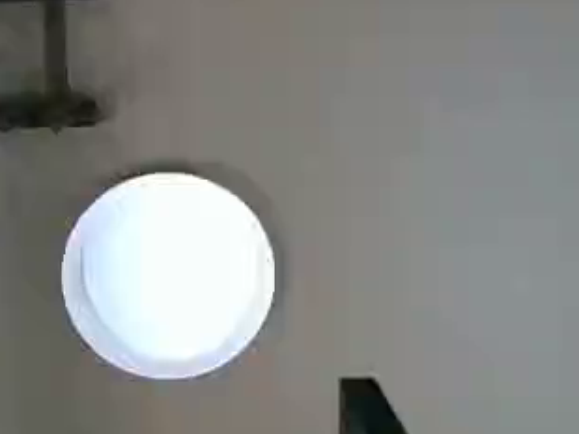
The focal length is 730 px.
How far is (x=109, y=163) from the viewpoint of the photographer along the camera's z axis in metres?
0.61

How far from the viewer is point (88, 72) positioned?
593 mm

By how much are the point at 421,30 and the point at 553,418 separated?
1.248 ft

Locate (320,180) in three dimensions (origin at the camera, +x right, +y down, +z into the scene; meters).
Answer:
(0.026, -0.033, 0.649)

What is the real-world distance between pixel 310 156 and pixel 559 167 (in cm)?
22.1

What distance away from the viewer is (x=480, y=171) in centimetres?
67.0

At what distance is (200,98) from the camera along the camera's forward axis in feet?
2.02

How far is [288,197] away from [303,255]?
0.06 metres

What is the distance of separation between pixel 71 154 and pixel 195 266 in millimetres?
147

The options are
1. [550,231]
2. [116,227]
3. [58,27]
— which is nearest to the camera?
[58,27]

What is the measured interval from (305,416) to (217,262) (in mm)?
167

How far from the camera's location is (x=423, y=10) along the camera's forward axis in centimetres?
62.7

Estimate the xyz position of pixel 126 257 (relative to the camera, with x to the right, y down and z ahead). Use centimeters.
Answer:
(-14.5, 3.6, 63.5)

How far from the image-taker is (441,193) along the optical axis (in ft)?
2.20

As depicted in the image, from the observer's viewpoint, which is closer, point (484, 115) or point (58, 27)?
point (58, 27)

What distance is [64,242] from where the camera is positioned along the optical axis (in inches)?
24.56

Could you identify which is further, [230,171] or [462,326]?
[462,326]

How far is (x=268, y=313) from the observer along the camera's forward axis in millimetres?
670

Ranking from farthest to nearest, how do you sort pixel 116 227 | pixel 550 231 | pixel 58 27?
1. pixel 550 231
2. pixel 116 227
3. pixel 58 27

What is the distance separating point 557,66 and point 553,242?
0.515ft

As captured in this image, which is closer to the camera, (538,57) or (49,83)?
(49,83)

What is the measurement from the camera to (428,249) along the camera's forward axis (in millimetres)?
680

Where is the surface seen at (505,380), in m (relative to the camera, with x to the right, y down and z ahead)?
(0.193, 0.147, 0.722)
